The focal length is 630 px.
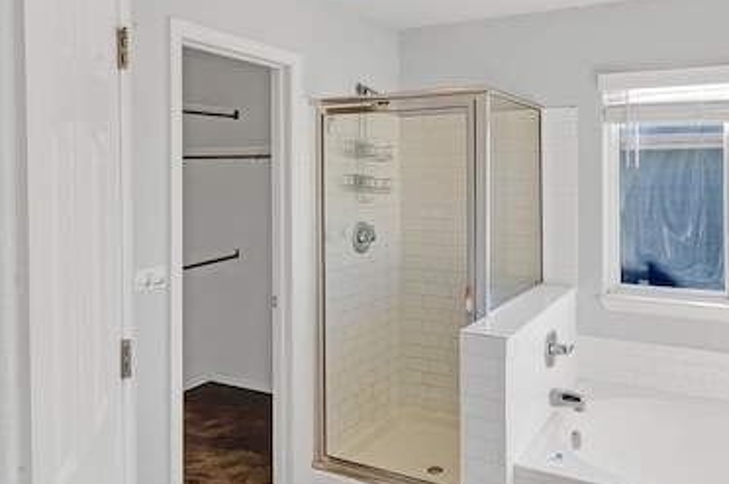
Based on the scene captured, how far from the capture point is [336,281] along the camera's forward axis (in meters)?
3.28

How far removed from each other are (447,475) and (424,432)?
450mm

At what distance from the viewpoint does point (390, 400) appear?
3641 millimetres

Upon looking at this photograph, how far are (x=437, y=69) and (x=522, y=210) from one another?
1078 millimetres

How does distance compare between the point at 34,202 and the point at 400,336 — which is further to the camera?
the point at 400,336

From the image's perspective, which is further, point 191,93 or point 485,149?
point 191,93

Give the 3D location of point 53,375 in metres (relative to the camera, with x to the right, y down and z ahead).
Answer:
(-0.54, 0.24, 1.16)

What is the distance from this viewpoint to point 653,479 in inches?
111

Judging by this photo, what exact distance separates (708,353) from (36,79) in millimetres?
3087

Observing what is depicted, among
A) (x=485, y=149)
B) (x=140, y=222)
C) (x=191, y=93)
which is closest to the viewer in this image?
(x=140, y=222)

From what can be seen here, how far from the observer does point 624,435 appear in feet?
9.71

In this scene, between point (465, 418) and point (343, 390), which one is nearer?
point (465, 418)

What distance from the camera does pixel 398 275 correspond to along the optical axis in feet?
11.7

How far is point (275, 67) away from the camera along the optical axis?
2.96 meters

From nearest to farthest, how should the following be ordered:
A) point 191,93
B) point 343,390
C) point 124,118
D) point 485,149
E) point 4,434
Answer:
point 4,434 < point 124,118 < point 485,149 < point 343,390 < point 191,93

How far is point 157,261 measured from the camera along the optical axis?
2.35m

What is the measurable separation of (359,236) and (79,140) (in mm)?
2134

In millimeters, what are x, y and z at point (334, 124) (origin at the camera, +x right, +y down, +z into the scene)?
(-141, -585, 3137)

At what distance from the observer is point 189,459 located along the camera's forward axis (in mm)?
3598

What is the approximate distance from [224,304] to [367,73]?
2213 millimetres

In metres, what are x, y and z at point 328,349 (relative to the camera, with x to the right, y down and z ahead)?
(-0.18, 0.56, 3.25)

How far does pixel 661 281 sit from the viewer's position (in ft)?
10.5

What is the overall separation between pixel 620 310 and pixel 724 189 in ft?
2.65
